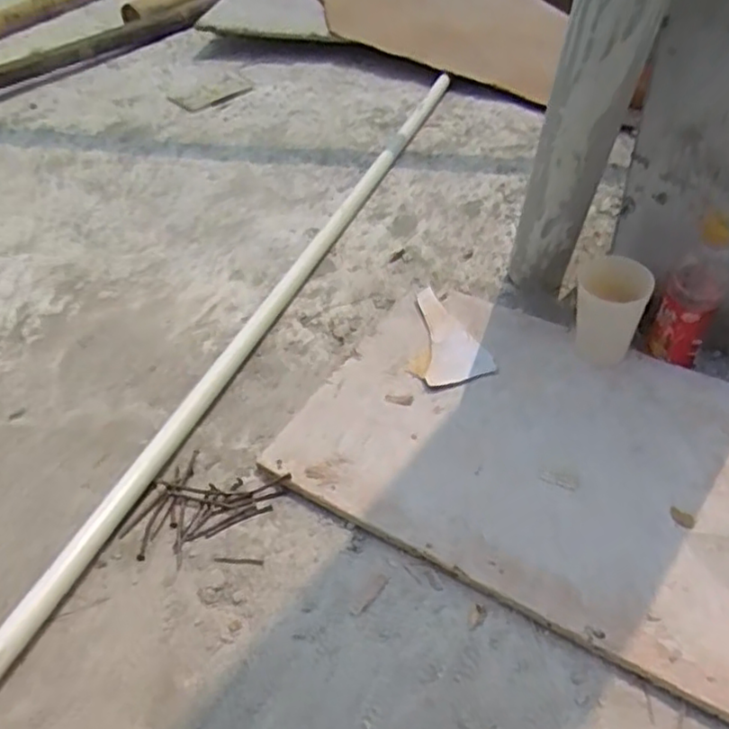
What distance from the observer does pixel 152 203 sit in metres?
1.093

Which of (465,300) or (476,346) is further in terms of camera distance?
(465,300)

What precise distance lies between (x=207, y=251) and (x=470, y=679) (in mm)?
679

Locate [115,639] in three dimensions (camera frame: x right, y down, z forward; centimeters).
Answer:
(-21.2, 23.4, 58.9)

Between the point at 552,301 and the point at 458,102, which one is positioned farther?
the point at 458,102

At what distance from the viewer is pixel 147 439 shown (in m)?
0.735

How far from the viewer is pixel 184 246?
100.6 centimetres

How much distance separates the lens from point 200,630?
0.593 meters

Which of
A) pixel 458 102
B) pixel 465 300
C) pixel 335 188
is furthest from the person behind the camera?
pixel 458 102

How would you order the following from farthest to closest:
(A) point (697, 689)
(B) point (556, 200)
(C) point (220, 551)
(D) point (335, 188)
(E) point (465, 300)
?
(D) point (335, 188), (E) point (465, 300), (B) point (556, 200), (C) point (220, 551), (A) point (697, 689)

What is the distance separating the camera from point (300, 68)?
1.481m

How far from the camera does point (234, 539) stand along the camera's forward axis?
2.142 feet

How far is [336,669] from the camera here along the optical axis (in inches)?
22.23

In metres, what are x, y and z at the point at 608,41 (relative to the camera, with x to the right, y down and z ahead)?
(0.210, -0.278, 0.582)

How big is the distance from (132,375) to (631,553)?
0.576 metres

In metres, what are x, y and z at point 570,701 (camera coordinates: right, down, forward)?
(0.159, 0.260, 0.540)

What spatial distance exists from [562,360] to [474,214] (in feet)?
1.179

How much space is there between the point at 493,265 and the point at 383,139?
42.1cm

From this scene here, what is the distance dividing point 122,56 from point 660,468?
1.478 metres

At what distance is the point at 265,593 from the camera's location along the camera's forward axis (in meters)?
0.615

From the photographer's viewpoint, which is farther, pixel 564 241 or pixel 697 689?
pixel 564 241

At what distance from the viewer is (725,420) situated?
71.7 centimetres

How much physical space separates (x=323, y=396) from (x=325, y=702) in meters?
0.317
